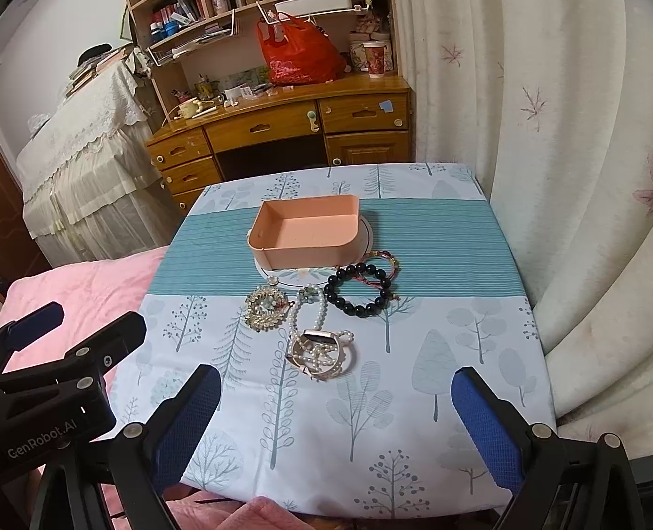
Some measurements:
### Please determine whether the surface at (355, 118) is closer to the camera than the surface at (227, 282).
no

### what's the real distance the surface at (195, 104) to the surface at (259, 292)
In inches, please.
47.3 inches

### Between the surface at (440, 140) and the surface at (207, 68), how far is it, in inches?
58.0 inches

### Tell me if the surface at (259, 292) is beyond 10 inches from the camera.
yes

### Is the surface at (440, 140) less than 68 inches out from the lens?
yes

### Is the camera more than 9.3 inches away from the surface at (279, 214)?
yes

